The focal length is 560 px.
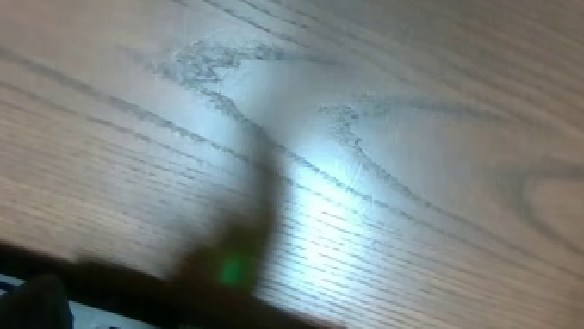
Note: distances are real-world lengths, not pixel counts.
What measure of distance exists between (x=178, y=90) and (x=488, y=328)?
10.64 inches

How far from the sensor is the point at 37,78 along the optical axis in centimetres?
34.2

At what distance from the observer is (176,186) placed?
1.209 feet

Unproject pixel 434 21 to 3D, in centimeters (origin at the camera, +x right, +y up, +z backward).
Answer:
(8.0, 8.0, -30.2)

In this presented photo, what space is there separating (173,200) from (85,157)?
0.200 feet

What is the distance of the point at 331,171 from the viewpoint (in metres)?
0.35

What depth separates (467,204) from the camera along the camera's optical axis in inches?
13.97

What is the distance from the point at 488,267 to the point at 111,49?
10.96 inches

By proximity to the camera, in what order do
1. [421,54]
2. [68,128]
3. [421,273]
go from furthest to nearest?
[421,273] → [68,128] → [421,54]

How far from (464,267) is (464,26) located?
6.56 inches

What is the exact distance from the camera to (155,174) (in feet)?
1.20

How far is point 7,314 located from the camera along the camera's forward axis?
0.09 m

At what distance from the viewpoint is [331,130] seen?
339 mm

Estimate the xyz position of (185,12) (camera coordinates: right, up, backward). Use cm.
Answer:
(-6.0, 8.6, -31.4)

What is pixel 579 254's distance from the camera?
365 millimetres

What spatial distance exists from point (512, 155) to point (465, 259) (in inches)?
3.19

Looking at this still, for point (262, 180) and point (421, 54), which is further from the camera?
point (262, 180)

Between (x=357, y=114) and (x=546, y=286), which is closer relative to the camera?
(x=357, y=114)

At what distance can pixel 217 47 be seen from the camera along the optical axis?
0.32m

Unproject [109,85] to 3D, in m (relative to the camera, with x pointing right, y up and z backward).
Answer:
(-0.108, 0.048, -0.339)

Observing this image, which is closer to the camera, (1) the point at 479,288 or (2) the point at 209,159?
(2) the point at 209,159

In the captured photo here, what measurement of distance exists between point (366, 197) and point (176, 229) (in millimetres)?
128

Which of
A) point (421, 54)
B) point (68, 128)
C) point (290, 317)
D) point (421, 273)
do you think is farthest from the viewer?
point (290, 317)
